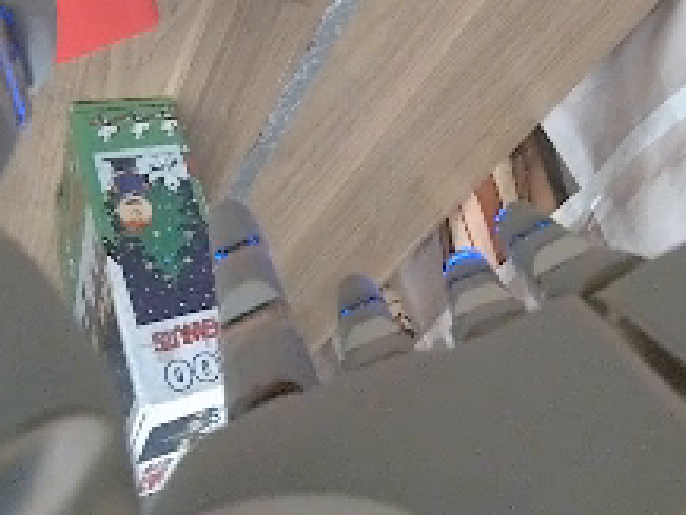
What's the distance to pixel (105, 23) from the camera position?
a) 0.204 metres
b) 0.353 metres
a
Give me the depth of pixel (485, 30).
a) 0.440 metres
b) 0.116 metres
c) 0.225 metres
a
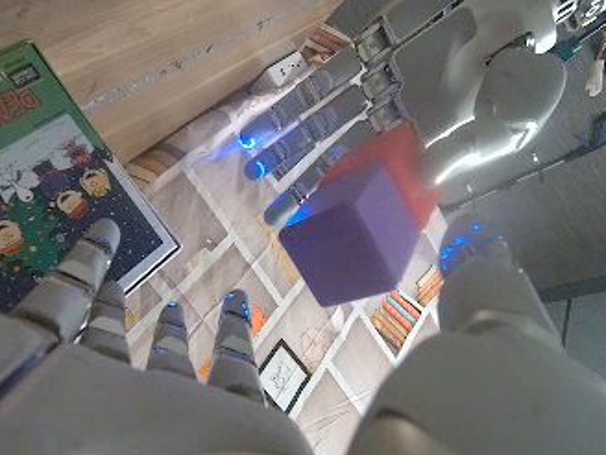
What's the distance to pixel (279, 354) from the camera position?
a) 0.747 metres
b) 0.454 metres
c) 2.017 metres
d) 1.227 metres
a
Give me the depth of pixel (490, 8).
a) 0.285 metres
b) 0.102 metres
c) 0.171 metres
a
